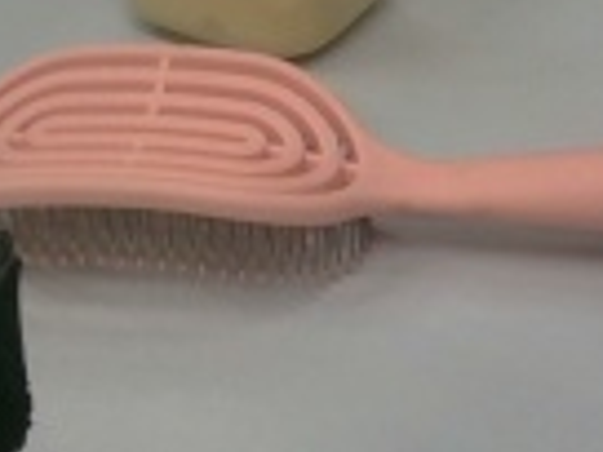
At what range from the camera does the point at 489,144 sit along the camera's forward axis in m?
0.300

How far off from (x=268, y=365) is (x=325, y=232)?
0.039 meters

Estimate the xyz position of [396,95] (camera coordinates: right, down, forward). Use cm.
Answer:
(3.2, -4.3, 32.1)

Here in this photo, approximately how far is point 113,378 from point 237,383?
29mm

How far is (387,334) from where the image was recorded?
0.238 m

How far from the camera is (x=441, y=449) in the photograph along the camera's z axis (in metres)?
0.210

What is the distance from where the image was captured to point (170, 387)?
225 mm

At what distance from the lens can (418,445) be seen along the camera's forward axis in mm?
212

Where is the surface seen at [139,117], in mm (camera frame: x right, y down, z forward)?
(-42, -28, 255)

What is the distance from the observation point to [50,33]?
35.3 cm

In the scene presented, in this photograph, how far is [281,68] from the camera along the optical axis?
0.884 ft

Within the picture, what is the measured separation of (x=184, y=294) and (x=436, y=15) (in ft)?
0.567

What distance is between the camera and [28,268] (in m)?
0.255

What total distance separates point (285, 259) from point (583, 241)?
0.083 meters

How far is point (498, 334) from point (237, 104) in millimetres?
91

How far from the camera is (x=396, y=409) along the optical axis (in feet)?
0.719

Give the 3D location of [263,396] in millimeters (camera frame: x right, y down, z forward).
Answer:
(-8, 39, 222)
